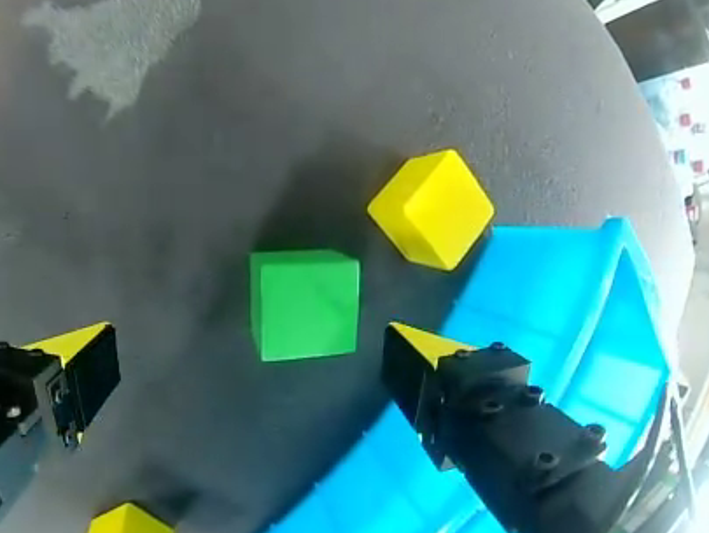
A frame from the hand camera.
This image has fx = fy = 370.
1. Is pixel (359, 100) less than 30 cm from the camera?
Yes.
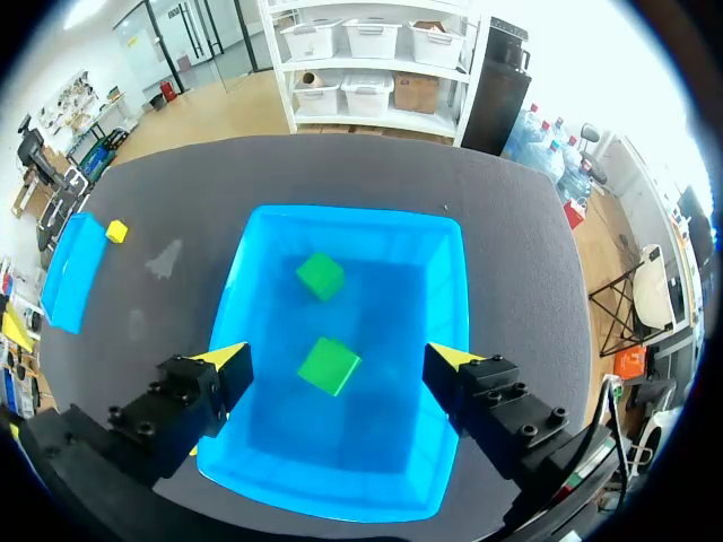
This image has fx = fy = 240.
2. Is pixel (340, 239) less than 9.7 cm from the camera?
No.
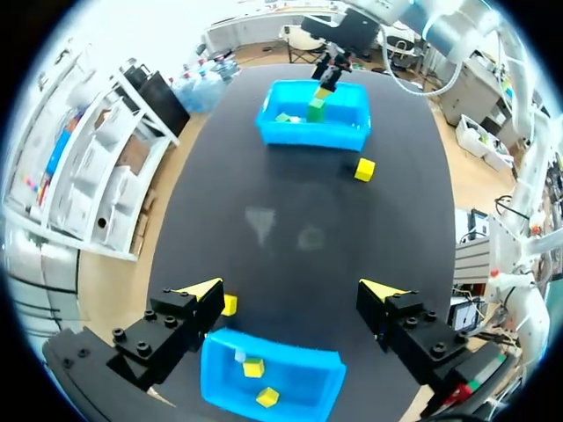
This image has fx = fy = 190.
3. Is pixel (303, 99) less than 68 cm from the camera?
Yes.
